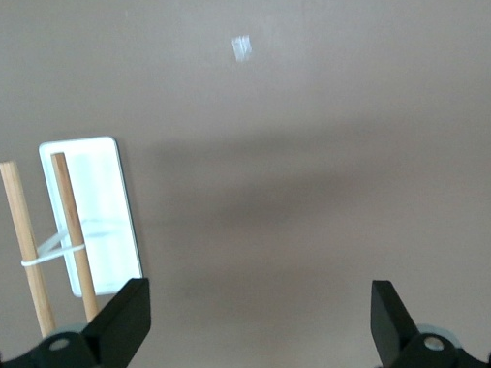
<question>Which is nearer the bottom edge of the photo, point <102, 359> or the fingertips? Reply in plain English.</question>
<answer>Point <102, 359> is nearer the bottom of the photo than the fingertips.</answer>
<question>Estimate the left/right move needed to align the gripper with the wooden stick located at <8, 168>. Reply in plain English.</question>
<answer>0.292 m to the left to line up with the wooden stick located at <8, 168>.</answer>
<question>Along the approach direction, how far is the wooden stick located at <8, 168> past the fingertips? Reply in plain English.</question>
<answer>0.242 m forward.</answer>
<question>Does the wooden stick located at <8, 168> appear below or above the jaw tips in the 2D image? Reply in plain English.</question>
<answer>In the 2D image, the wooden stick located at <8, 168> is above the jaw tips.</answer>
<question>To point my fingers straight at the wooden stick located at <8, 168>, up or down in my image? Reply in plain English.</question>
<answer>Camera frame says up.</answer>
